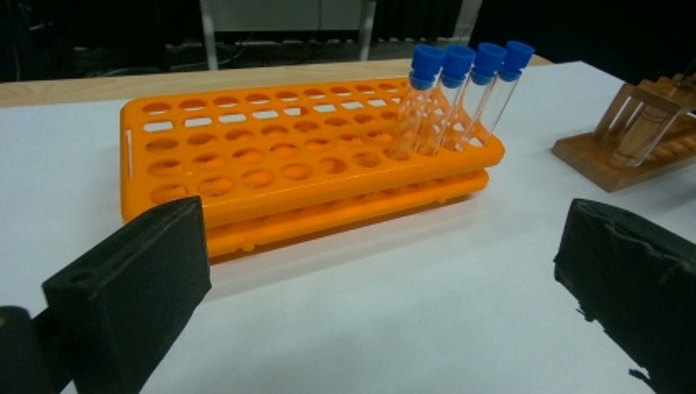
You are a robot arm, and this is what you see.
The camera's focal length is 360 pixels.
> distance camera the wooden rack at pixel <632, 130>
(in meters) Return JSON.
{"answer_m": 0.300}
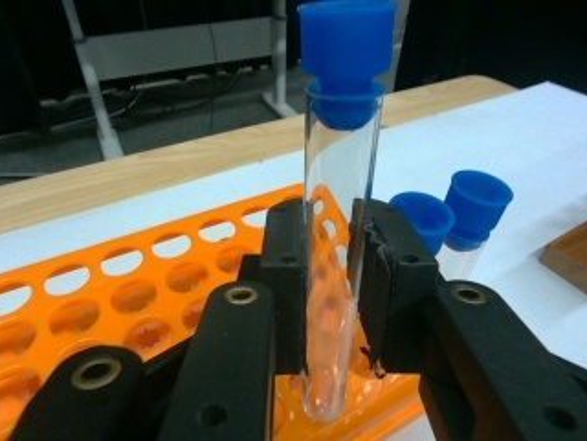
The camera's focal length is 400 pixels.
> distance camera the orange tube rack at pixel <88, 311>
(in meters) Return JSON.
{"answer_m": 0.158}
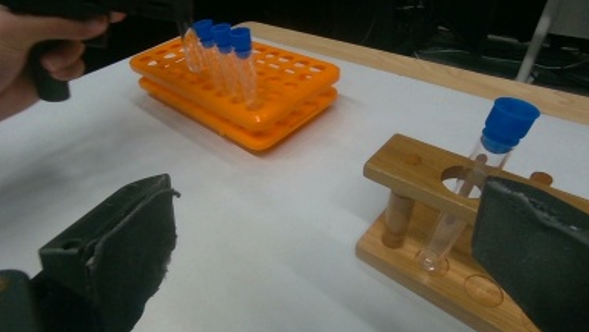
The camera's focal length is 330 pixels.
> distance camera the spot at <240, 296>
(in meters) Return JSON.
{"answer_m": 0.213}
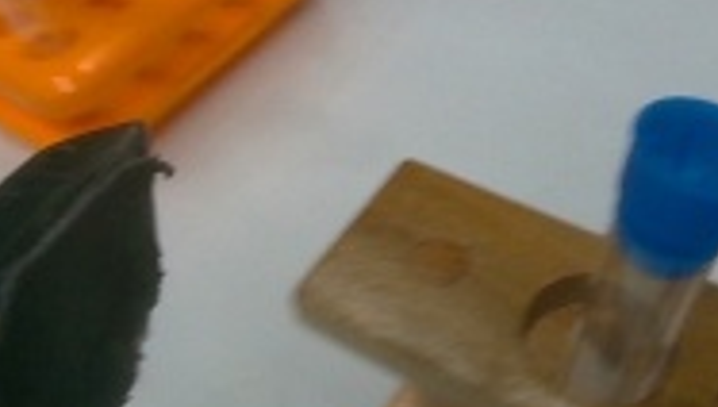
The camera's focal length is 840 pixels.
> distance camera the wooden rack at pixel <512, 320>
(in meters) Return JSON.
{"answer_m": 0.129}
